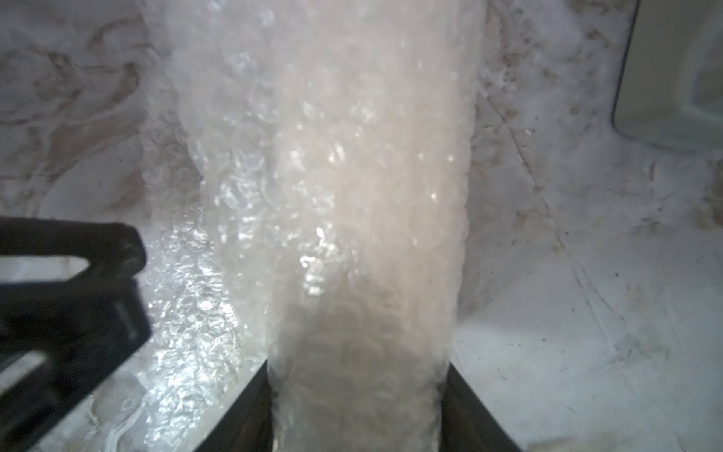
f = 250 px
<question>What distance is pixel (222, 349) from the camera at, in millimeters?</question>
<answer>137 mm</answer>
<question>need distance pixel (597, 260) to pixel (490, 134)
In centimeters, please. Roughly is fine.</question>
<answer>8 cm</answer>
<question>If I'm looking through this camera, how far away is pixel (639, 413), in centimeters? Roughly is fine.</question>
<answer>14 cm</answer>
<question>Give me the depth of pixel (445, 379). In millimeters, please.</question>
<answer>80 mm</answer>
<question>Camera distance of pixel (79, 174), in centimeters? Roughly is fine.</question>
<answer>13 cm</answer>
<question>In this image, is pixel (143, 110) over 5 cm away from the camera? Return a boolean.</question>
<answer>true</answer>
